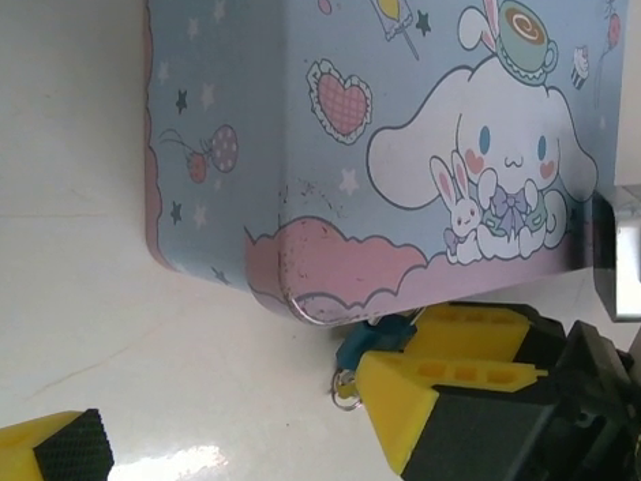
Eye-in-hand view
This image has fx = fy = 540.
distance camera to the spot at pixel (x=419, y=442) (millimeters): 173
the light blue cartoon tin at pixel (x=401, y=116) vs the padlock at pixel (x=381, y=341) closest: light blue cartoon tin
range to the spot at pixel (x=60, y=215) (millimeters): 153
farther from viewpoint the spot at pixel (x=287, y=338) vs the spot at pixel (x=472, y=127): spot at pixel (x=287, y=338)
sensor-to-spot at pixel (x=403, y=61) distance (millimeters): 124
proximity winner the spot at pixel (x=57, y=156) vs the spot at pixel (x=296, y=82): spot at pixel (x=296, y=82)
